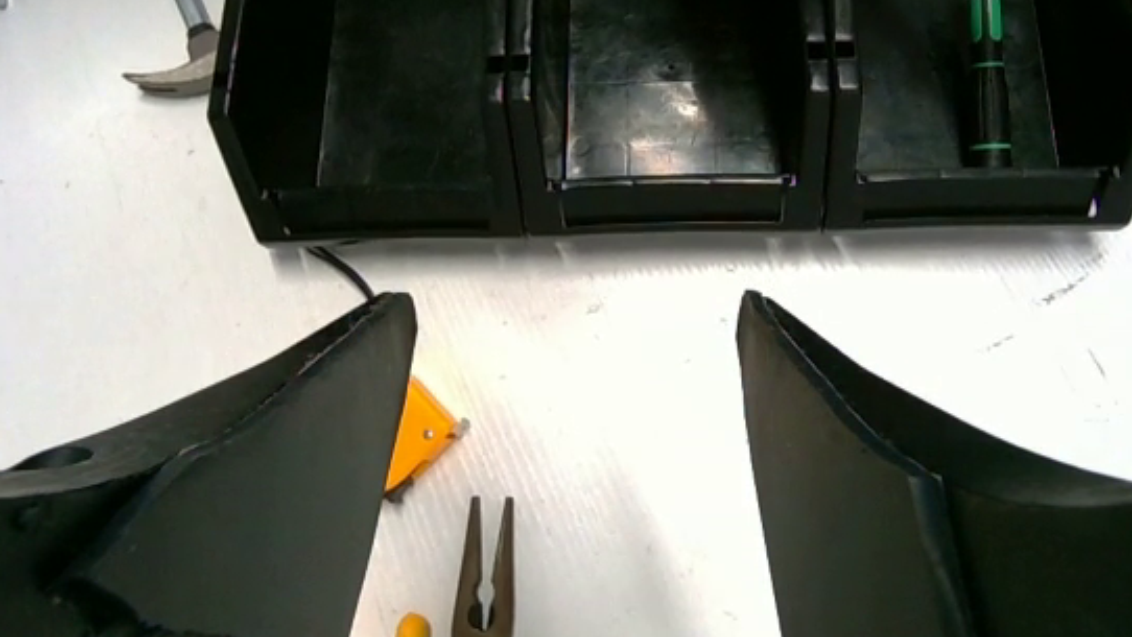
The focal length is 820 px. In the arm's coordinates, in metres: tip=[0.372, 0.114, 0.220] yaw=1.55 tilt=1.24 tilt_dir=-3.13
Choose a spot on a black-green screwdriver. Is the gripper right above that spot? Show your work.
Black-green screwdriver: pixel (986, 67)
Going straight down, the gripper lands at: (633, 433)
Offset right in the image ≈ 0.153 m
Offset up in the image ≈ 0.147 m
Image right, in the arm's axes = (cos(yaw), sin(yaw)) = (cos(1.55), sin(1.55)) = (0.021, 1.000)
Image up, in the arm's axes = (-sin(yaw), cos(yaw)) = (-1.000, 0.021)
Move = offset right × image right + offset up × image up = 0.153 × (0.021, 1.000) + 0.147 × (-1.000, 0.021) = (-0.144, 0.156) m
New position = tip + move = (0.372, 0.114) + (-0.144, 0.156) = (0.228, 0.270) m
Length of the move = √((-0.144)² + 0.156²) = 0.212 m
Lined up (within 0.02 m)? 0.212 ≥ 0.02, so no
